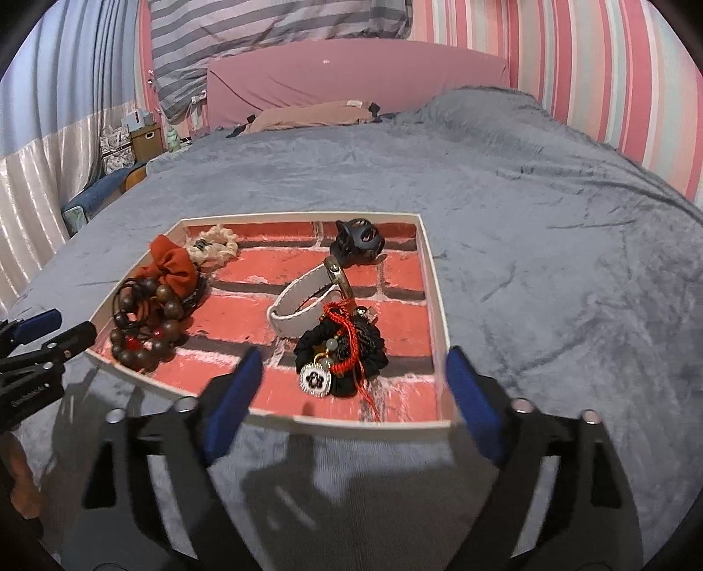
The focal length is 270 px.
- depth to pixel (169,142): 149 centimetres.
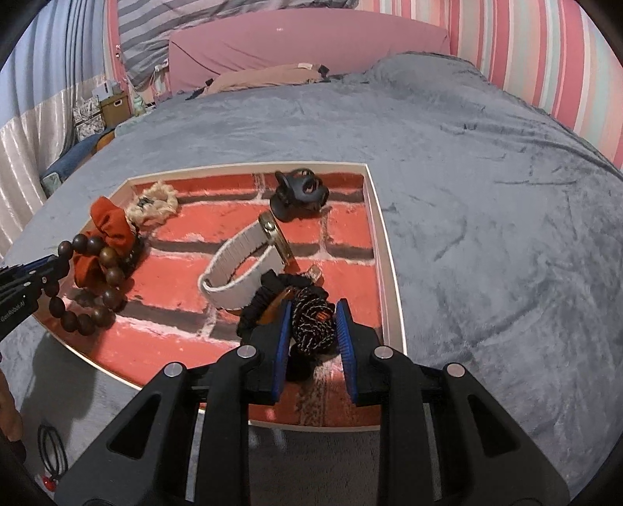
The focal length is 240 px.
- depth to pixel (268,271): 15 centimetres.
